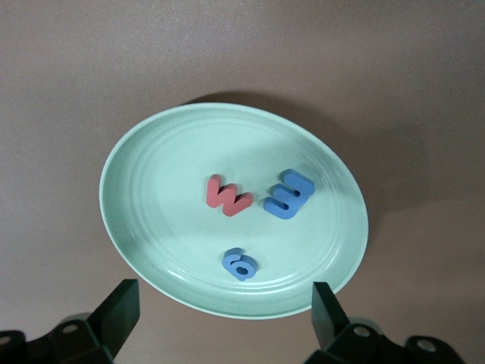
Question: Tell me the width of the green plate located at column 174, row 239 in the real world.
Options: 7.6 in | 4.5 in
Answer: 7.6 in

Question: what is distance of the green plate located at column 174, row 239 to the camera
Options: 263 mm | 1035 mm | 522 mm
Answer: 263 mm

